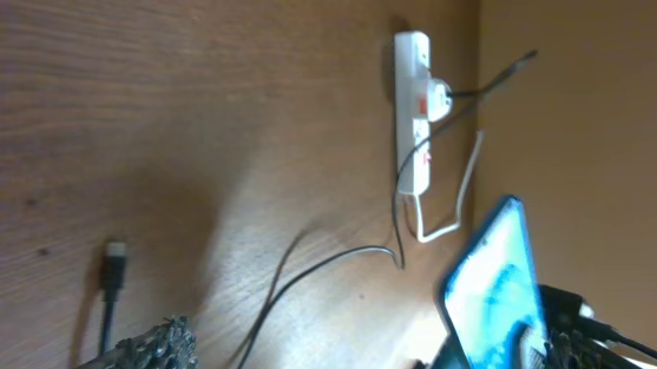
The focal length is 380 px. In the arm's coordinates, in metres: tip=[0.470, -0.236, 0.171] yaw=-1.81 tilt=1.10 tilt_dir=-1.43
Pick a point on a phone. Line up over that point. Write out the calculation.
Phone: pixel (488, 296)
Spot straight below the gripper: (42, 256)
Offset right in the picture ≈ 0.117 m
Offset up in the picture ≈ -0.022 m
Picture right, in the arm's axes = (cos(yaw), sin(yaw)) = (cos(-1.81), sin(-1.81)) = (-0.237, -0.972)
Picture up, in the arm's axes = (-sin(yaw), cos(yaw)) = (0.972, -0.237)
Move = offset right × picture right + offset up × picture up = 0.117 × (-0.237, -0.972) + (-0.022) × (0.972, -0.237) = (-0.049, -0.109) m
Goal = tip + move = (0.470, -0.236) + (-0.049, -0.109) = (0.421, -0.345) m
Length of the move = √((-0.049)² + (-0.109)²) = 0.120 m
Lined up before moving (within 0.02 m)? 0.120 ≥ 0.02, so no
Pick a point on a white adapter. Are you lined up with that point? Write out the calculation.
White adapter: pixel (422, 99)
Spot straight below the gripper: (42, 256)
Offset right in the picture ≈ 0.359 m
Offset up in the picture ≈ 0.124 m
Picture right, in the arm's axes = (cos(yaw), sin(yaw)) = (cos(-1.81), sin(-1.81)) = (-0.237, -0.972)
Picture up, in the arm's axes = (-sin(yaw), cos(yaw)) = (0.972, -0.237)
Move = offset right × picture right + offset up × picture up = 0.359 × (-0.237, -0.972) + 0.124 × (0.972, -0.237) = (0.035, -0.378) m
Goal = tip + move = (0.470, -0.236) + (0.035, -0.378) = (0.505, -0.614) m
Length of the move = √(0.035² + (-0.378)²) = 0.380 m
Lined up (within 0.02 m)? 0.380 ≥ 0.02, so no
